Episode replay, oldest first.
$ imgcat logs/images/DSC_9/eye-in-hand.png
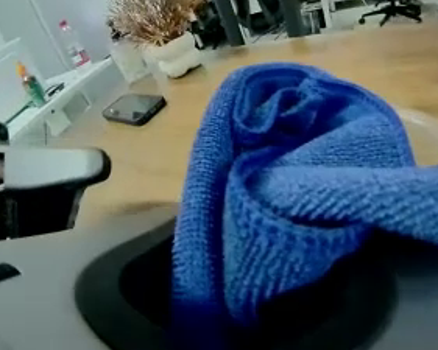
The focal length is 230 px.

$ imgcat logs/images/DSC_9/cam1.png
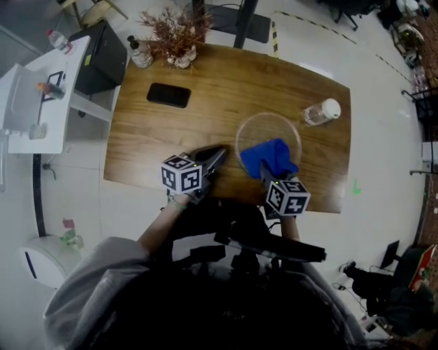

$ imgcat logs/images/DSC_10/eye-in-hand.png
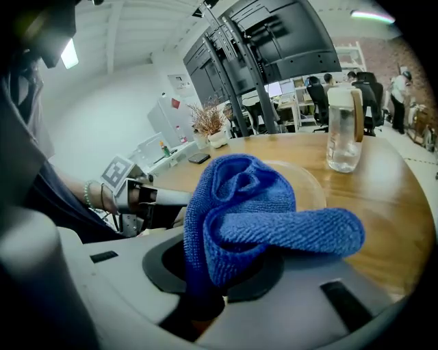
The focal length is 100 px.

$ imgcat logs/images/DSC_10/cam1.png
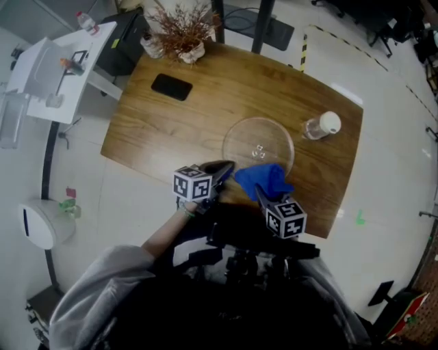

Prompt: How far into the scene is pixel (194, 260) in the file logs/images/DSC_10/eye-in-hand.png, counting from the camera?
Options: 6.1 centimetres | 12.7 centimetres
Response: 6.1 centimetres

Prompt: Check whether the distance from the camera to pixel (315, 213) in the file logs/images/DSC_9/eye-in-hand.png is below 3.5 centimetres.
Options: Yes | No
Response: No

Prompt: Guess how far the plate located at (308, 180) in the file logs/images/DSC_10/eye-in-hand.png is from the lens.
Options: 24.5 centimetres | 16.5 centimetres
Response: 16.5 centimetres

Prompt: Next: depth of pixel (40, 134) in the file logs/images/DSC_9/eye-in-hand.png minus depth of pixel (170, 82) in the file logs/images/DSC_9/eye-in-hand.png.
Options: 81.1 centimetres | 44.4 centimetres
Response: 44.4 centimetres

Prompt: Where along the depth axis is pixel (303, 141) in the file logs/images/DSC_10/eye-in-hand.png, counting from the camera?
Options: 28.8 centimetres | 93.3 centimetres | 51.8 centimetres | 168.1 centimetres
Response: 28.8 centimetres

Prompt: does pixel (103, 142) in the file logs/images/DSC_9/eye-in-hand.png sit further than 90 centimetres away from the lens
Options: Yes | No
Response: No

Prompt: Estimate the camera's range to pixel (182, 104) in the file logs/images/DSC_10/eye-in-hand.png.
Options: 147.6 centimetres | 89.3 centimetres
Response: 147.6 centimetres

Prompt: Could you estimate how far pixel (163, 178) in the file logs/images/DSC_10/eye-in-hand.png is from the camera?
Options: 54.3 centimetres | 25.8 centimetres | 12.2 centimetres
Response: 54.3 centimetres

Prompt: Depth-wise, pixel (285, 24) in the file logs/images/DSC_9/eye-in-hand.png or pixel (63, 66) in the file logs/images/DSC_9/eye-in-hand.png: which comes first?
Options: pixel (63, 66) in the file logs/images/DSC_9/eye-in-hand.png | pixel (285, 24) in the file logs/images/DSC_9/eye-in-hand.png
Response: pixel (285, 24) in the file logs/images/DSC_9/eye-in-hand.png

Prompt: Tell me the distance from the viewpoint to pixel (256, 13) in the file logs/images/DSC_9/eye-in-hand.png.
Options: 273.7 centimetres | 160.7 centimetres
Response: 160.7 centimetres

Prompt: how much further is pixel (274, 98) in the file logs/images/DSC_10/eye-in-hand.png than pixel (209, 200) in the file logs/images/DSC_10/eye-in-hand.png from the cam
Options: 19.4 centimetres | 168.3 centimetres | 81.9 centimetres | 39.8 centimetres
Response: 168.3 centimetres

